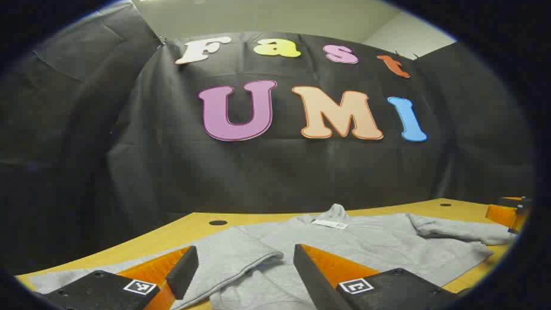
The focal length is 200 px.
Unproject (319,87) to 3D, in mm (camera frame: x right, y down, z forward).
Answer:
(180, -308, 716)

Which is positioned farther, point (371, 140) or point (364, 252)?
point (371, 140)

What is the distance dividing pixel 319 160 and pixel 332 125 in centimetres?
15.4

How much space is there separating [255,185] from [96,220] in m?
0.647

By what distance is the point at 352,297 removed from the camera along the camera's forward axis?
0.195 ft

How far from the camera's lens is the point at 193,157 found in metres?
0.630

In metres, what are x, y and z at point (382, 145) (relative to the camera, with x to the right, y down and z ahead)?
(0.425, -0.053, 0.677)

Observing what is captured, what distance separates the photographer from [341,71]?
2.470 feet

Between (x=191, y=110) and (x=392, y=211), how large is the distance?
2.717ft

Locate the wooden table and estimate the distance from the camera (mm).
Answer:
(201,223), 494 mm

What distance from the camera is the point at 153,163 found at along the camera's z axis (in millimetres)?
620

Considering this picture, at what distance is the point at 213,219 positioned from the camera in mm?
550

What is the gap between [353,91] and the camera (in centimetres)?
72.6

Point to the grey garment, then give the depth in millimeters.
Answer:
[344, 244], 293 millimeters

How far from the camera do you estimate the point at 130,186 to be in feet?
1.853

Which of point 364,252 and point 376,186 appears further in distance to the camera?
point 376,186

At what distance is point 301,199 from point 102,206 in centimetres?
76.8

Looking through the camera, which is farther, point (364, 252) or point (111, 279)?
point (364, 252)

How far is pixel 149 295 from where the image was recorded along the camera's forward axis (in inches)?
1.97
